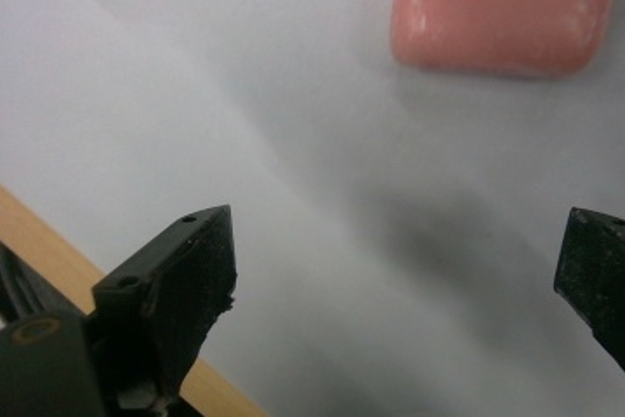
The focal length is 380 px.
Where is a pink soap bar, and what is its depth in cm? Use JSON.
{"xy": [530, 39], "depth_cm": 9.3}
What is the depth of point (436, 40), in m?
0.098
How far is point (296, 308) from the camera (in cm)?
15.7
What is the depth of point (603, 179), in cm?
12.8
